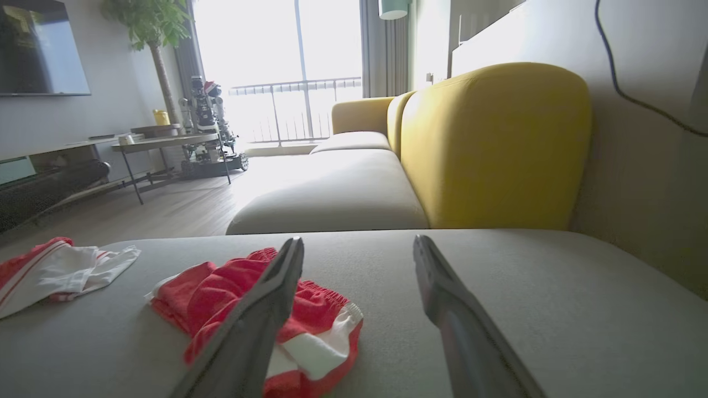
- Figure out whether the surface at (539,36) or the surface at (119,338) is nearer the camera.
- The closer one is the surface at (119,338).
- Would the surface at (383,201) be farther from the viewpoint than the surface at (212,199)?
- No.
- Which is the more faraway one, the surface at (144,183) or the surface at (259,252)?
- My answer is the surface at (144,183).
- How far does the surface at (259,252) sit from the surface at (383,201)?
- Close to 48.3 cm.
